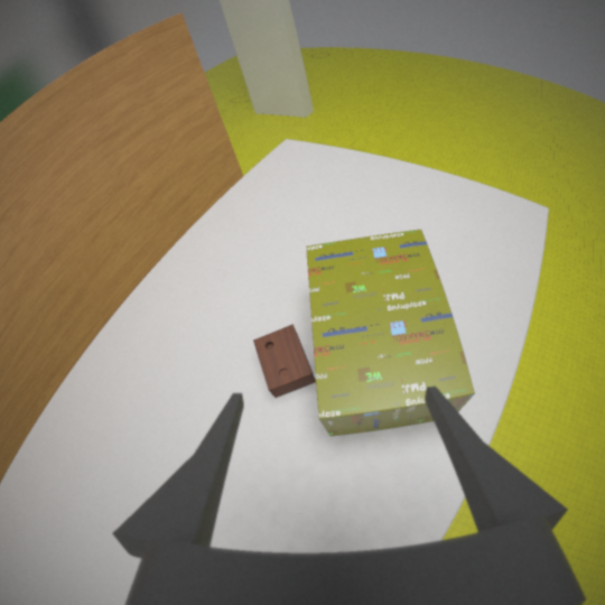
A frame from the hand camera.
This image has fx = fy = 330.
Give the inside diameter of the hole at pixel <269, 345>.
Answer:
Roughly 0.010 m.
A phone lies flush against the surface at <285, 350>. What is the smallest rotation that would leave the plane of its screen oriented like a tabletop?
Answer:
Roughly 0°.
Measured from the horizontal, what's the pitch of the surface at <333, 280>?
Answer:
Roughly 0°.
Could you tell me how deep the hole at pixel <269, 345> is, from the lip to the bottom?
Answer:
Roughly 0.008 m.
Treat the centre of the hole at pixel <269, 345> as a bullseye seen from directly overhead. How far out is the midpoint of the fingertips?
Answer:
Roughly 0.146 m.
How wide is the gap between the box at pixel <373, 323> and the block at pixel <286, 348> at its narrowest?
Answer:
Roughly 0.010 m.
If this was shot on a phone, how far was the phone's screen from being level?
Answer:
Roughly 35°.
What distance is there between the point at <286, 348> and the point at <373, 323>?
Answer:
Roughly 0.111 m.
